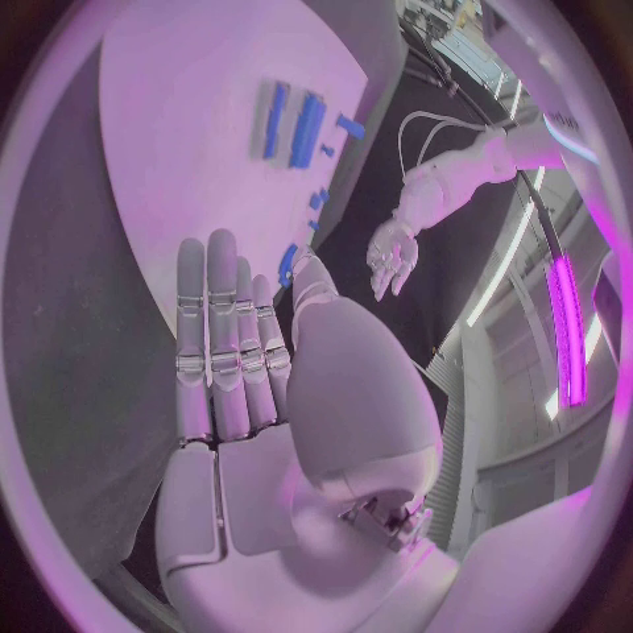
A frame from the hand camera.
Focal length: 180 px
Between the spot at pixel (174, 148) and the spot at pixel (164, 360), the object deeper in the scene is the spot at pixel (164, 360).
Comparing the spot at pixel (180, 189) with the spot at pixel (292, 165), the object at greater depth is the spot at pixel (292, 165).
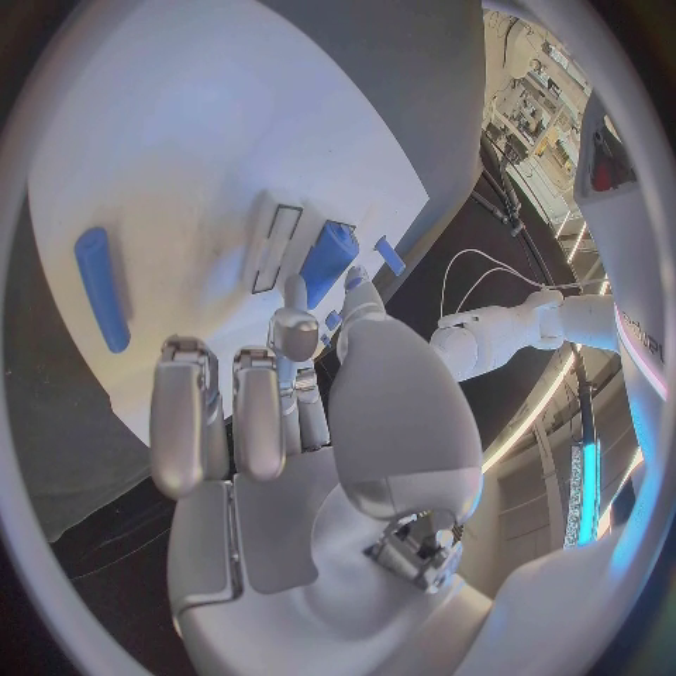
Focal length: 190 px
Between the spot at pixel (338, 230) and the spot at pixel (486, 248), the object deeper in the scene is the spot at pixel (486, 248).
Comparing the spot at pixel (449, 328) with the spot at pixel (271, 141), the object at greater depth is the spot at pixel (449, 328).
